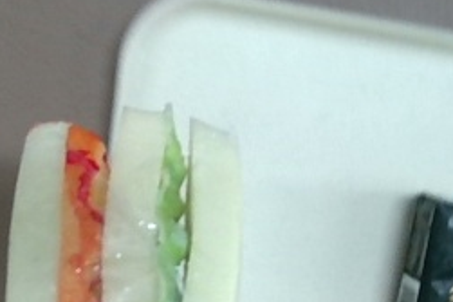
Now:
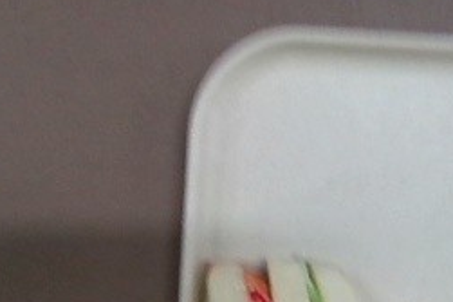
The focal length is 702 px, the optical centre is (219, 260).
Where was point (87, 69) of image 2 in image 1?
[36, 4]
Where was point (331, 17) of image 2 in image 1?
out of view
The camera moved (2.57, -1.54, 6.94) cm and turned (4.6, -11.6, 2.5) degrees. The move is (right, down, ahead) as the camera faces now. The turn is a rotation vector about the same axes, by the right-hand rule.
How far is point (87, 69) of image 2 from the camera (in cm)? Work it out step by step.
Match in image 1: (36, 4)
Lens distortion: small
Corrected for the turn = (36, 4) rotated by (-4.6, 11.6, -2.5) degrees = (176, 78)
Disparity in x = 176 - 87 = 89 px
Pixels from centre = 176 - 219 = -43 px
Depth = (focal length * move right - pixels from centre * move ahead) / disparity = (702 * 2.57 - (-43) * 6.94) / 89 = (1804.14 - (-298.42)) / 89 = 2102.56 / 89 = 23.6 cm
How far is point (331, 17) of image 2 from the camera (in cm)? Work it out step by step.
Match in image 1: out of view, so can't triangulate
Estimated depth ≈ 23.1 cm
